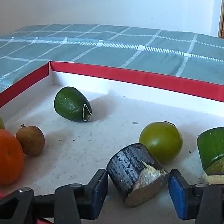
Q: Depth order question: does the spot at (122, 160) come after the red box at (172, 82) going away from the camera?
(a) No
(b) Yes
A: (a) No
Q: depth from camera for the small brown fruit at (30, 140)
(a) 22 inches
(b) 7 inches
(c) 13 inches
(d) 37 inches
A: (b) 7 inches
Q: Estimate depth: the spot at (15, 180).
(a) 7 inches
(b) 4 inches
A: (a) 7 inches
Q: Looking at this photo, is the spot at (92, 199) or the spot at (50, 159) farther from where the picture was taken?
(a) the spot at (50, 159)
(b) the spot at (92, 199)
A: (a) the spot at (50, 159)
Q: Range to the spot at (41, 114)?
(a) 76 inches
(b) 39 inches
(c) 20 inches
(d) 10 inches
A: (d) 10 inches
Q: Please report the distance between the lens and the spot at (73, 18).
(a) 33 inches
(b) 64 inches
(c) 17 inches
A: (a) 33 inches
